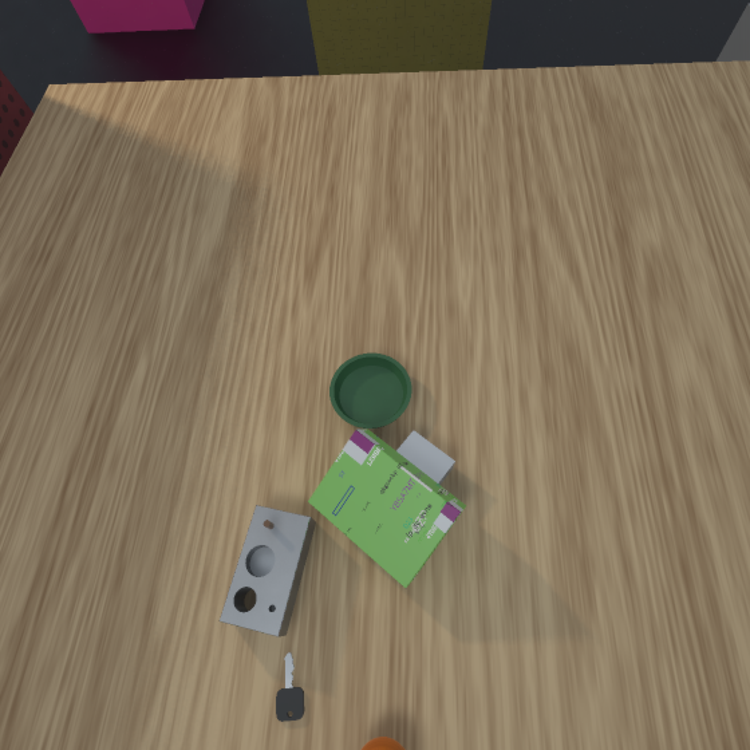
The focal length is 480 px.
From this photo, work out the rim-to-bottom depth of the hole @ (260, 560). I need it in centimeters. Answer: approx. 1.2 cm
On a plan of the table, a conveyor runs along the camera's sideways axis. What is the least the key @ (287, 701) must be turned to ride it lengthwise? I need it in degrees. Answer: approx. 85 deg
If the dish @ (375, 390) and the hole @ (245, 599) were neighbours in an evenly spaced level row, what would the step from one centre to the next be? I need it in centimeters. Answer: approx. 20.5 cm
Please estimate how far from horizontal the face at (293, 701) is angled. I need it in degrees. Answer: approx. 0 deg
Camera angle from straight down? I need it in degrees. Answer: approx. 26 deg
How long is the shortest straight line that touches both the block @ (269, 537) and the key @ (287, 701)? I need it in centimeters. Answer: approx. 1.2 cm
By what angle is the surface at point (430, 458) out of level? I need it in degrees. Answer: approx. 0 deg
